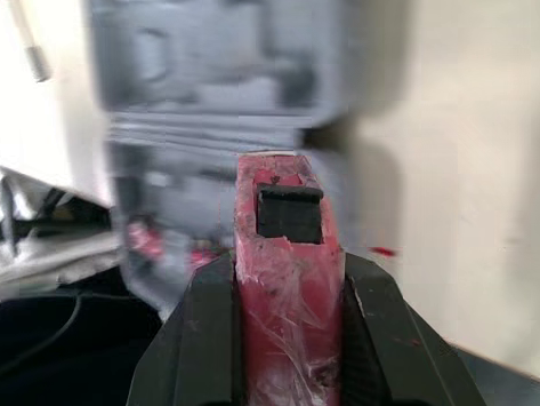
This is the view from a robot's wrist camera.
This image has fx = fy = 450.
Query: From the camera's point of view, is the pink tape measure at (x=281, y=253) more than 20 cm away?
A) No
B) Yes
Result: A
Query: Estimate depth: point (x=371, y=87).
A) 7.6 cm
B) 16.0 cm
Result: B
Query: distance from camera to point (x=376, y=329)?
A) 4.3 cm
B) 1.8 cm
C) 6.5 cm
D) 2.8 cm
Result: C
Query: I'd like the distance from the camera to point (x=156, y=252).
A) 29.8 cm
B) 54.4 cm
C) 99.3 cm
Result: A
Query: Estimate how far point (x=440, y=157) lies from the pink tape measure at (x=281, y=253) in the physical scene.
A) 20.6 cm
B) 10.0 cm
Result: B
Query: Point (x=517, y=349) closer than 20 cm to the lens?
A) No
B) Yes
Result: B
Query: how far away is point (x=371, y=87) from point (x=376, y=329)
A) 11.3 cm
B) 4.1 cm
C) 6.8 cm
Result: A
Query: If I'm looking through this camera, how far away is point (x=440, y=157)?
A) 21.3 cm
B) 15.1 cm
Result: B
